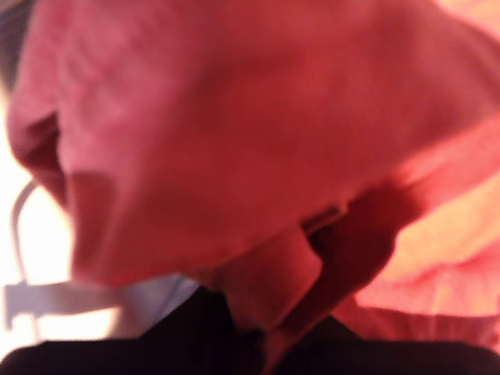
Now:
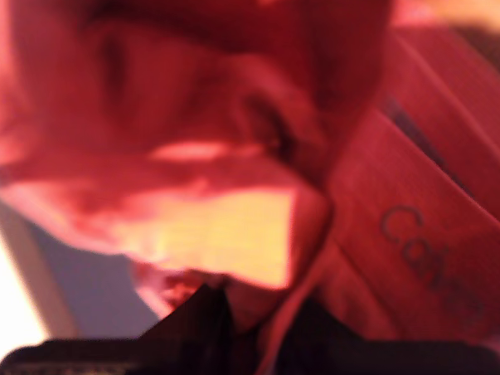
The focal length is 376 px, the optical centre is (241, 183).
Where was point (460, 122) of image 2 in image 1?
out of view
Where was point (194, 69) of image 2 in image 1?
out of view
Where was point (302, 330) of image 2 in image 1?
on the gripper
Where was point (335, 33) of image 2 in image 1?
out of view
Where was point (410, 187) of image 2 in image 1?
out of view
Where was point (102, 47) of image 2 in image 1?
out of view
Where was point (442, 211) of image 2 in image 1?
out of view
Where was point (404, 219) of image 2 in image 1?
out of view
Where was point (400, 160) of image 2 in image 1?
out of view
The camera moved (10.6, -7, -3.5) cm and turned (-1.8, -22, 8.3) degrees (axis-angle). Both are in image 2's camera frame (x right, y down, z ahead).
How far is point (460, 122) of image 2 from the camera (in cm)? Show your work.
Same point in image 1: out of view, so can't triangulate
Depth ≈ 12.9 cm
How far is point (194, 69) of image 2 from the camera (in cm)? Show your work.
Same point in image 1: out of view, so can't triangulate
Depth ≈ 14.8 cm
